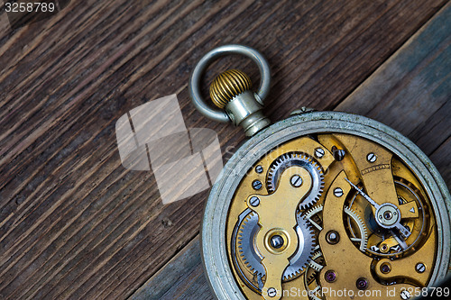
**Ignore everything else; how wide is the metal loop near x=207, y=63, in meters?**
Roughly 0.017 m.

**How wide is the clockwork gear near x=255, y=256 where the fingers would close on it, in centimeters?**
Roughly 1.5 cm.

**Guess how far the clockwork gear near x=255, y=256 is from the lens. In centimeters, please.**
Roughly 14.8 cm.

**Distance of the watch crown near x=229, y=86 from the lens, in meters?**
Roughly 0.155 m.

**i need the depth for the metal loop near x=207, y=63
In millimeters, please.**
Roughly 161 mm.

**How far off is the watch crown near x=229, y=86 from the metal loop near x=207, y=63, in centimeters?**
Roughly 0.9 cm.

